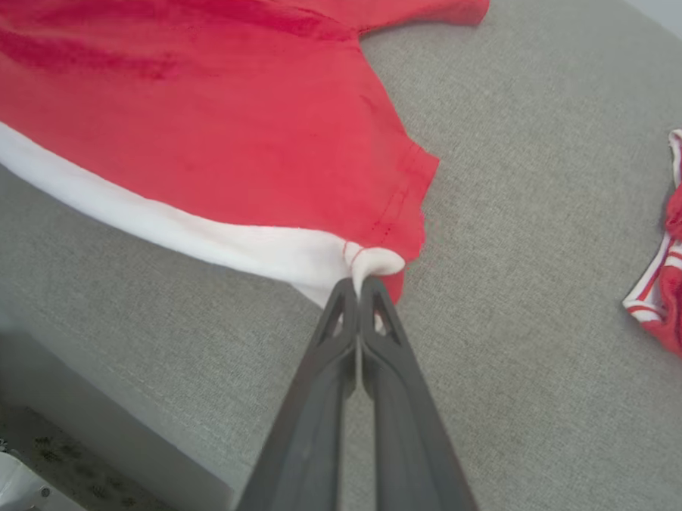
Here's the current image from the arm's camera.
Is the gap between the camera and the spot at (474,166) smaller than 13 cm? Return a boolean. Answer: False
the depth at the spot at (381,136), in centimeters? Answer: About 21 cm.
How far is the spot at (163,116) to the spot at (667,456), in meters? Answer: About 0.34 m.
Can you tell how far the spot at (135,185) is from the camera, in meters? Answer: About 0.20 m.
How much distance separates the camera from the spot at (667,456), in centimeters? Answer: About 18 cm.
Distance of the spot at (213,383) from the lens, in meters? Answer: About 0.18 m.
